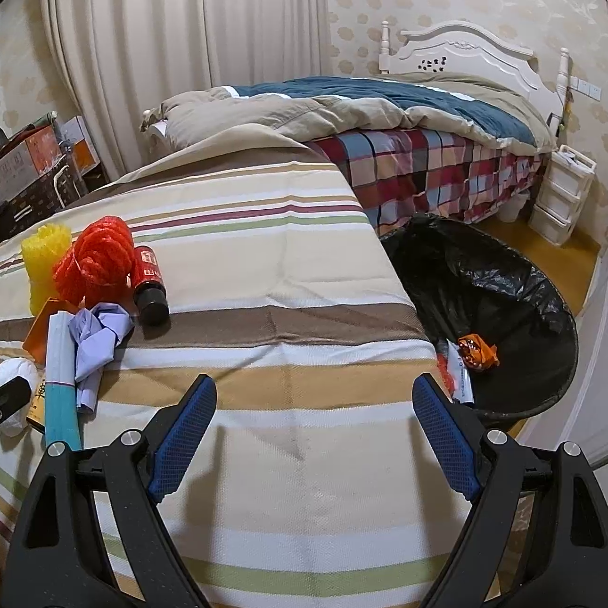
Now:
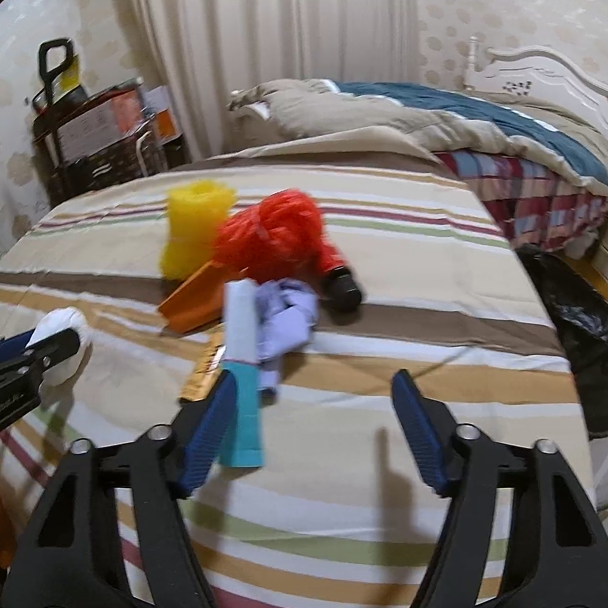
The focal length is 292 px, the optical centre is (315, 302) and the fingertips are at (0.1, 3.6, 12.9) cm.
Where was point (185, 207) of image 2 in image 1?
[33, 252]
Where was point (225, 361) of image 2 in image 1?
[46, 385]
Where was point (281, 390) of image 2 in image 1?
[97, 406]
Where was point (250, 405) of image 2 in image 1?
[70, 422]
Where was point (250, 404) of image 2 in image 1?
[69, 421]
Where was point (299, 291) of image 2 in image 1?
[113, 312]
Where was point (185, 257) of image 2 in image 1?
[42, 296]
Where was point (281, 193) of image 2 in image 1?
[91, 225]
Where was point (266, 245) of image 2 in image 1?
[81, 275]
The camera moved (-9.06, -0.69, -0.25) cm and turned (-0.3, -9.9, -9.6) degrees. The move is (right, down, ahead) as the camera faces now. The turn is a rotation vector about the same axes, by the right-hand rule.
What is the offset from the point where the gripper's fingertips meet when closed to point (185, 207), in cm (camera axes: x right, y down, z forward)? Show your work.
In image 1: (33, 252)
Lens distortion: too large to triangulate
Depth by eye ≈ 17.3 cm
Right of the camera ≈ -8.7 cm
Down from the camera ≈ -6.3 cm
From the fingertips = (right, down, depth) − fingertips = (-8.7, -6.3, 17.3) − (0.1, 3.6, 12.9) = (-8.8, -9.9, 4.4) cm
Would the fingertips close on that exact spot? no
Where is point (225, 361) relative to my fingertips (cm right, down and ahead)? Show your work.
In image 1: (46, 385)
Lens distortion: too large to triangulate
Depth by eye ≈ 12.9 cm
Right of the camera ≈ -4.2 cm
Down from the camera ≈ 2.7 cm
From the fingertips = (right, down, depth) − fingertips = (-4.2, 2.7, 12.9) − (0.1, 3.6, 12.9) = (-4.3, -0.9, 0.0) cm
Would the fingertips close on that exact spot? maybe
